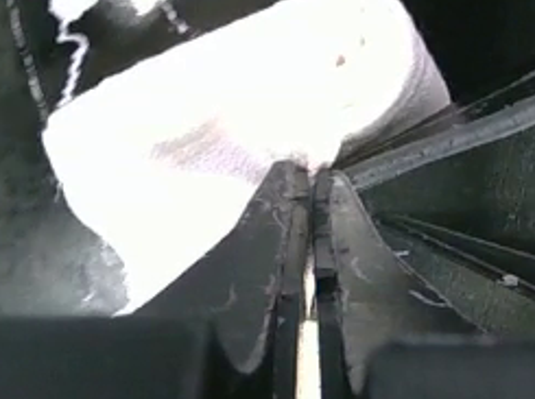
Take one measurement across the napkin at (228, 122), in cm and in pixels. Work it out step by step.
True size ≈ 7.2 cm
Edge pixels: (80, 219), (405, 7)
Size in pixels = √((405 - 80)² + (219 - 7)²) = 388 px
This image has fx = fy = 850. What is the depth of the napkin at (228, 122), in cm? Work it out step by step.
Distance from the camera = focal length × true size / size in pixels = 850 × 7.2 / 388 = 15.8 cm
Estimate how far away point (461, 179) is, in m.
0.145
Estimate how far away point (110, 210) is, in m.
0.159
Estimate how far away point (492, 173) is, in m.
0.143
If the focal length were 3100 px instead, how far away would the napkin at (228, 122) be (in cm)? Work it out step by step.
Distance from the camera = focal length × true size / size in pixels = 3100 × 7.2 / 388 = 57.5 cm
